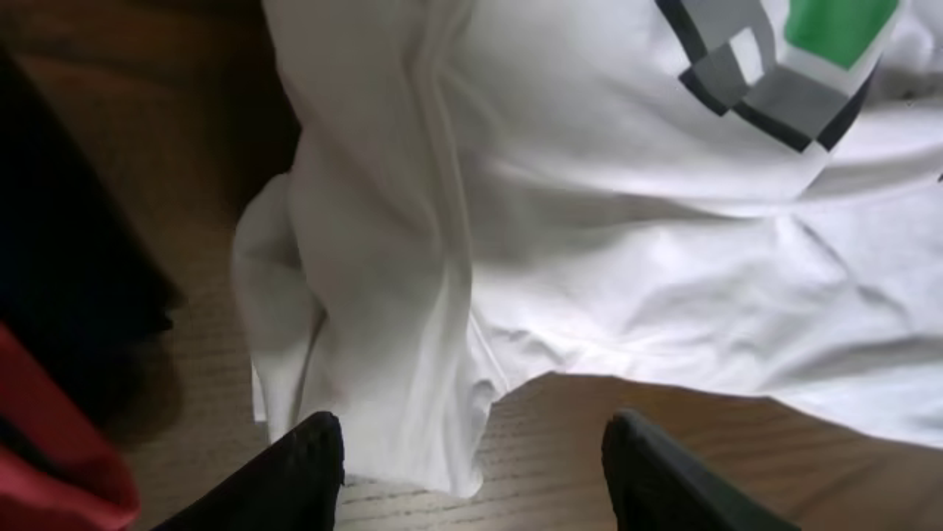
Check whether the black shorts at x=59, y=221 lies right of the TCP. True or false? False.
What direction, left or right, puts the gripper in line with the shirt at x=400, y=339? Should be left.
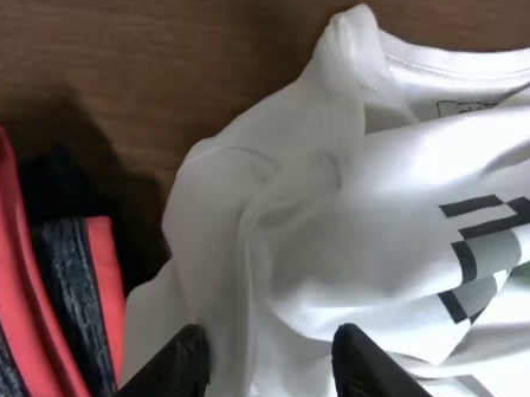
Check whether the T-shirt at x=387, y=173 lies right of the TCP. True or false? True.
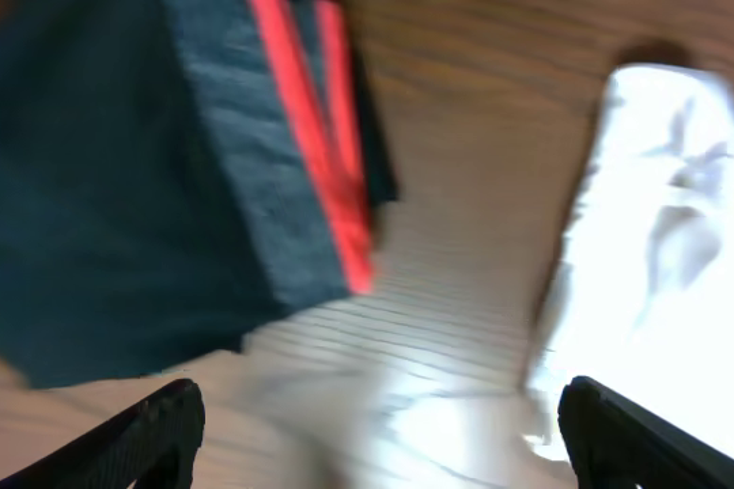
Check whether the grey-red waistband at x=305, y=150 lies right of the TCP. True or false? False.
